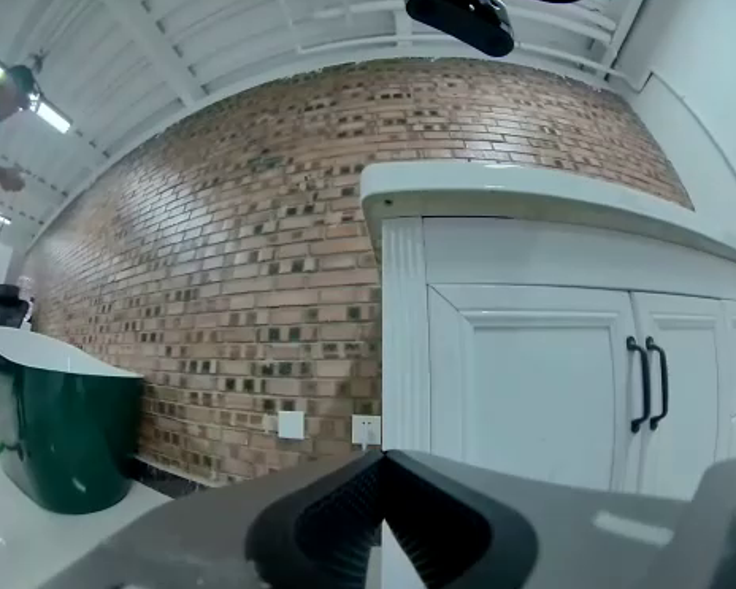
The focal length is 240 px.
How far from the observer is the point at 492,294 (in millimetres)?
248

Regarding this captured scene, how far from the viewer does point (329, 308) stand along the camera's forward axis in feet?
2.54

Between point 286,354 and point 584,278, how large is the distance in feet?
2.54

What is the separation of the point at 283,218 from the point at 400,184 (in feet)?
2.60

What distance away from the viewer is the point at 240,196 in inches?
40.31

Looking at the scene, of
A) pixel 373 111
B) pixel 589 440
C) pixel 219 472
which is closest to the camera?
pixel 589 440

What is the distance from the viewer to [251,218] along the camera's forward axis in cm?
96.3

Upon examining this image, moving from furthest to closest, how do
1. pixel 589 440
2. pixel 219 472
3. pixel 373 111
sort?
pixel 373 111 > pixel 219 472 > pixel 589 440

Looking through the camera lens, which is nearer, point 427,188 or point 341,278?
point 427,188

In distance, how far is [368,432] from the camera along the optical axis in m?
0.62

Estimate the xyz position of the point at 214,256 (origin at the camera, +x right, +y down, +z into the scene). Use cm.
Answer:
(-65.1, -17.7, 93.7)

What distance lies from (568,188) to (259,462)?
3.290 feet

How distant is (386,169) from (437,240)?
0.335ft

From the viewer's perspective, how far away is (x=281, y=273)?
848 mm

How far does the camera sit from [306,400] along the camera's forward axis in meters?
0.69

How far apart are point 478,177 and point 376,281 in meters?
0.55

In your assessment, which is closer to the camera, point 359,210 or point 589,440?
point 589,440

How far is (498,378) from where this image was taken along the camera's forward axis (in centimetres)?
22.2

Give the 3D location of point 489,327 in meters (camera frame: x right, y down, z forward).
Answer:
(0.131, 0.034, 0.240)

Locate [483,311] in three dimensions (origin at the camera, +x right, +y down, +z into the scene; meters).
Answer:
(0.125, 0.017, 0.244)

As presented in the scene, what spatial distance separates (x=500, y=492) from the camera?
53 millimetres

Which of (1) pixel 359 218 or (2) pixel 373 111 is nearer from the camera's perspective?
(1) pixel 359 218

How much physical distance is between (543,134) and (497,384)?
4.311 feet
